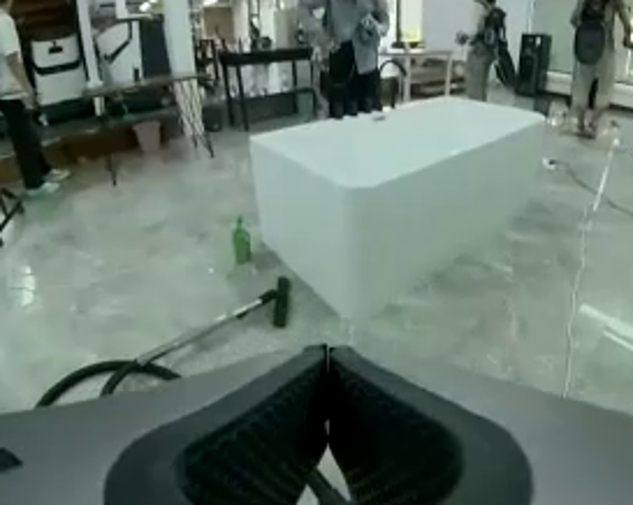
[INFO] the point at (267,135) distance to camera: 5.1 feet
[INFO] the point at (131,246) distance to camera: 6.2 feet
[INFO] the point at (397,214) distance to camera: 3.9 feet
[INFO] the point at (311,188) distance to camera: 4.0 feet
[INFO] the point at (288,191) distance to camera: 4.6 feet
